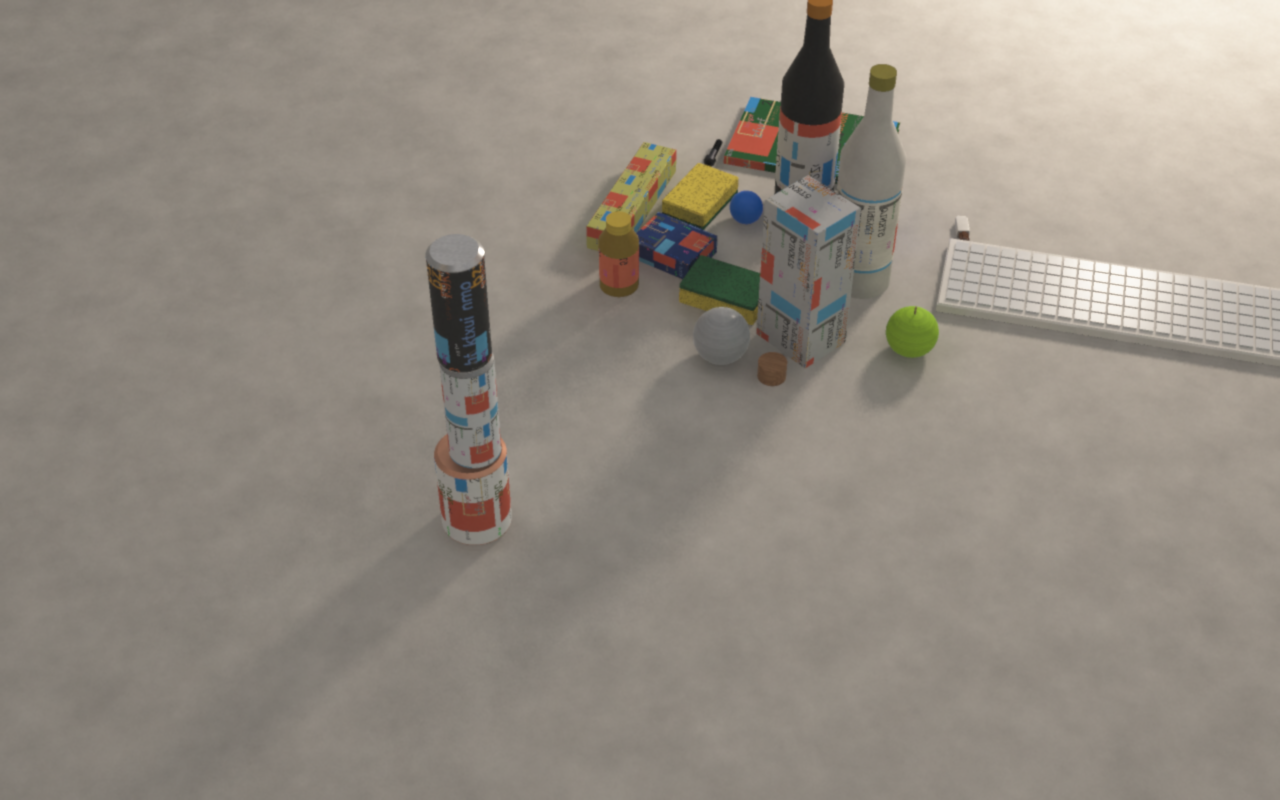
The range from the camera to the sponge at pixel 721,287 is 2.05 meters.
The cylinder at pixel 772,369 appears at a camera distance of 1.96 meters.
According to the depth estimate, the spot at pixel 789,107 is 2.08 meters from the camera.
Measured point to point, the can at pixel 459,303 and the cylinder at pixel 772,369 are 0.51 meters apart.
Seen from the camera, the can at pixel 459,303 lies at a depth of 1.56 meters.
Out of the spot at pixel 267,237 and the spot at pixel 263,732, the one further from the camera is the spot at pixel 267,237.
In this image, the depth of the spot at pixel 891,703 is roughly 1.66 meters.
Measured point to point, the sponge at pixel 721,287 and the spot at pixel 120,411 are 0.71 meters apart.
